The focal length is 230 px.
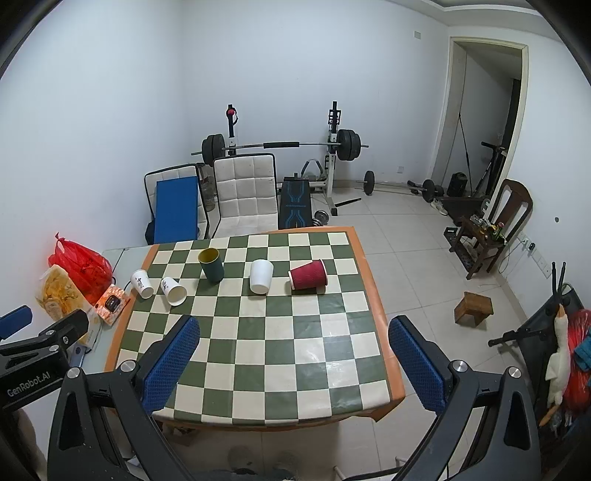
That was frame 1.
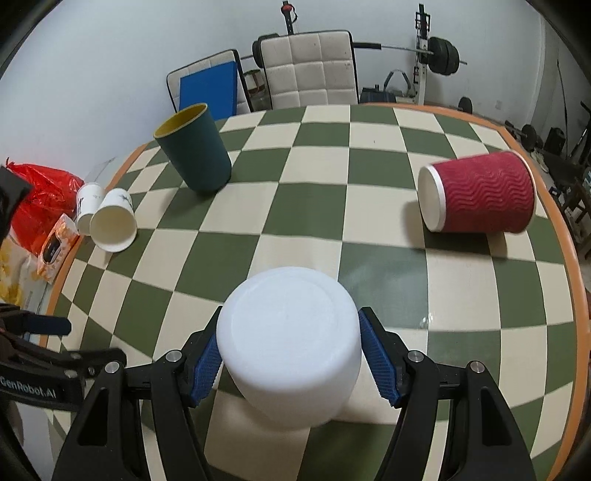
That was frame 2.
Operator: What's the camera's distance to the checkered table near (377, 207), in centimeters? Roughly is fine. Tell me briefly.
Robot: Estimated at 22 cm.
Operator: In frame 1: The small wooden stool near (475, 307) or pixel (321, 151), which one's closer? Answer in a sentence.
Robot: The small wooden stool near (475, 307) is nearer.
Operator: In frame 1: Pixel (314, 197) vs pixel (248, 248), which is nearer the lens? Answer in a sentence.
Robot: That's pixel (248, 248).
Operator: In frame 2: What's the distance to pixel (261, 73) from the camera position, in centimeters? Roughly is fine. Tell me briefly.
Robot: Somewhere near 146 cm.
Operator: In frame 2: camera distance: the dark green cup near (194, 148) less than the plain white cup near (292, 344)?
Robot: No
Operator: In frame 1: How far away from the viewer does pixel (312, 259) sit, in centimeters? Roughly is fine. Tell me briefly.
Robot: Somewhere near 83 cm.
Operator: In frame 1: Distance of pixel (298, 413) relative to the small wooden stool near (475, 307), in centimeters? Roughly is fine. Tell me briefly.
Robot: Around 150 cm, point to point.
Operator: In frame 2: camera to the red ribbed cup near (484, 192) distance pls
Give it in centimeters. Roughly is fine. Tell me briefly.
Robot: Close to 13 cm.
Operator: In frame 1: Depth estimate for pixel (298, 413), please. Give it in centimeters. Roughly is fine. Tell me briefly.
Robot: Roughly 45 cm.
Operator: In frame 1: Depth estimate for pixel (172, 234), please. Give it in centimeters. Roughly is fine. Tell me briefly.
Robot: Roughly 127 cm from the viewpoint.
